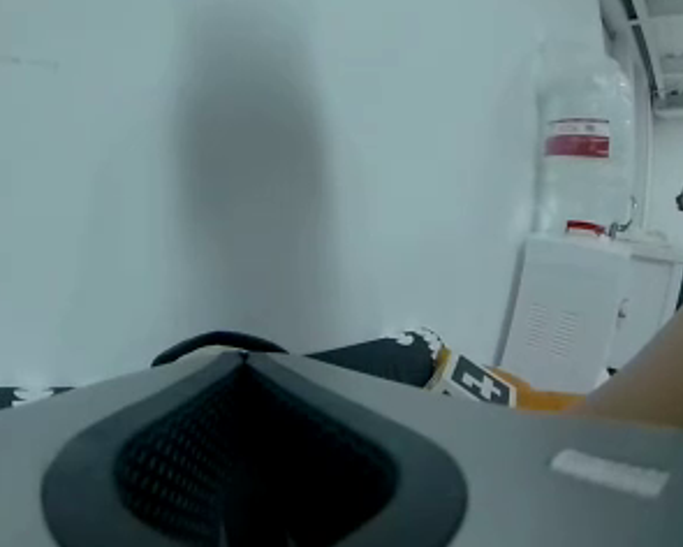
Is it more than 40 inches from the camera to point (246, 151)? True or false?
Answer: false
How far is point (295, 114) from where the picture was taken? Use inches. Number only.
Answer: 16.5
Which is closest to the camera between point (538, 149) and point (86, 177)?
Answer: point (86, 177)
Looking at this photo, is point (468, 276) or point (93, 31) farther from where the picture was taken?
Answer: point (468, 276)
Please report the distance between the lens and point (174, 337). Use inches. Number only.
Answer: 15.7
